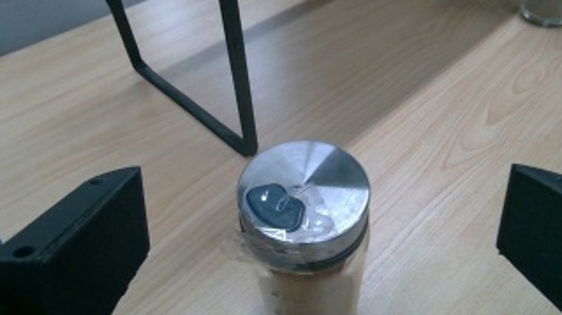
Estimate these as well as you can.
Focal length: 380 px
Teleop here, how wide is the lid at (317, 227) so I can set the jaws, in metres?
Roughly 0.057 metres
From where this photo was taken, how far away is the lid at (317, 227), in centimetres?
Roughly 16.5 centimetres
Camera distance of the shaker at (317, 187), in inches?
Roughly 7.1 inches
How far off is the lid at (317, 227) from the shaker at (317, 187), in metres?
Roughly 0.022 metres
